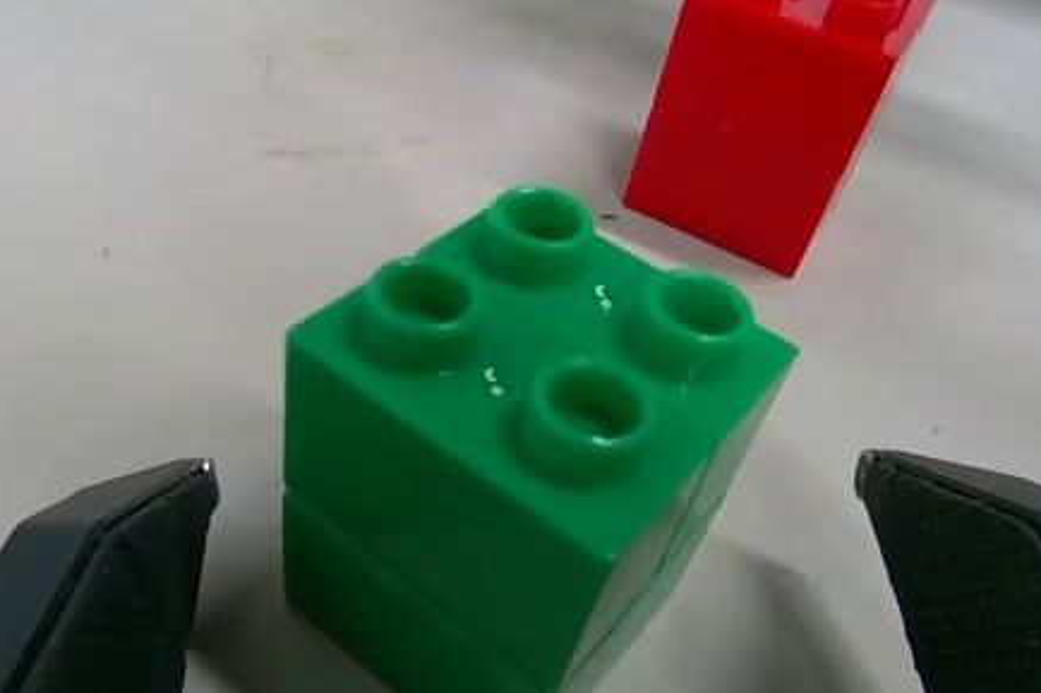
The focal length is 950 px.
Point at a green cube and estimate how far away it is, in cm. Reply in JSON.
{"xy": [524, 413], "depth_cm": 7.4}
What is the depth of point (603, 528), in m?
0.071
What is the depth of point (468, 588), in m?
0.082
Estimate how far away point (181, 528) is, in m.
0.086
